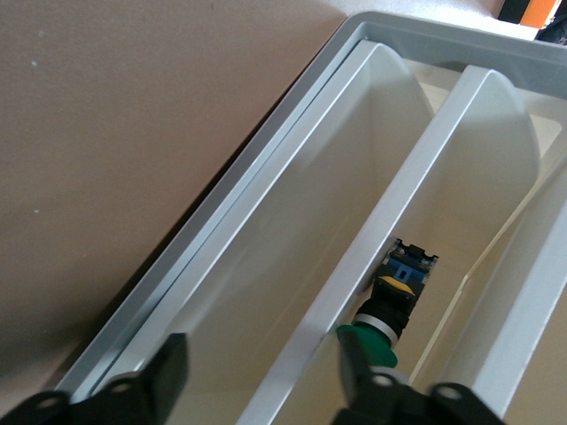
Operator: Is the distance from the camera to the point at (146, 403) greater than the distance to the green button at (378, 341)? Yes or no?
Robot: no
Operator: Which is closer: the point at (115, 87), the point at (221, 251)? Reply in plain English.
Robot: For the point at (115, 87) versus the point at (221, 251), closer to the camera is the point at (115, 87).
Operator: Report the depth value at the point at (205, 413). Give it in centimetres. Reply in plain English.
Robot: The distance from the camera to the point at (205, 413) is 23.6 cm.
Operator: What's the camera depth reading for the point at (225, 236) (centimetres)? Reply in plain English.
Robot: The point at (225, 236) is at a depth of 17.5 cm.
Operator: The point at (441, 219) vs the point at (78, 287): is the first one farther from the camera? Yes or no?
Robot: yes
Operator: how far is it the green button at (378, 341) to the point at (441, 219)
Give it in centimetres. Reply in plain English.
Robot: The direct distance between the green button at (378, 341) and the point at (441, 219) works out to 16.0 cm.
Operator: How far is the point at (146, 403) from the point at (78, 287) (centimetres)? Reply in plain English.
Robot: In the real scene, the point at (146, 403) and the point at (78, 287) are separated by 7.7 cm, point to point.
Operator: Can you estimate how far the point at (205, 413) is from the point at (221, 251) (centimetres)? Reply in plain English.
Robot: As the crow flies, the point at (221, 251) to the point at (205, 413) is 13.6 cm.
